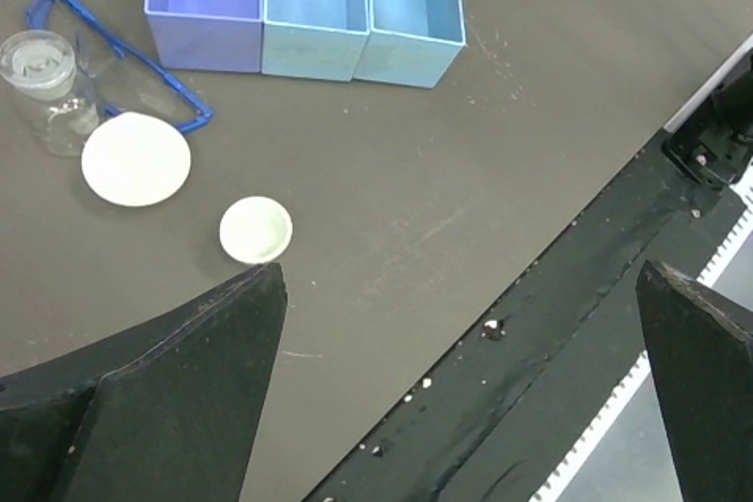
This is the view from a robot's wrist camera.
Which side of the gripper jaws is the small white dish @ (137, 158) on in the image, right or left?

Left

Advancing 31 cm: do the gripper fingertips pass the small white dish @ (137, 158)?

Yep

